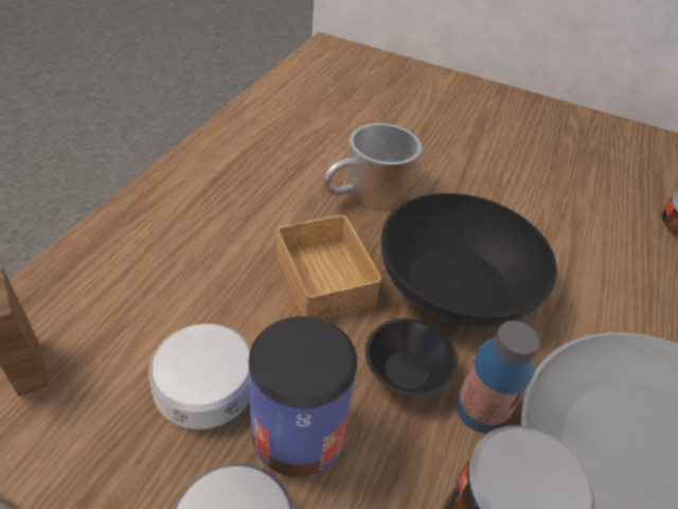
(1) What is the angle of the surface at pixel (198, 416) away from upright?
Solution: 2 deg.
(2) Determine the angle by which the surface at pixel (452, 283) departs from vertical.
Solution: 90 deg.
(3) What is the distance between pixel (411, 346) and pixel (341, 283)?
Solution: 102 millimeters.
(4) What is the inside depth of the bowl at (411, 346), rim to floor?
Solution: 22 millimeters.
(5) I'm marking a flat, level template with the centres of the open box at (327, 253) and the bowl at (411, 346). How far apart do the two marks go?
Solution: 133 millimeters.
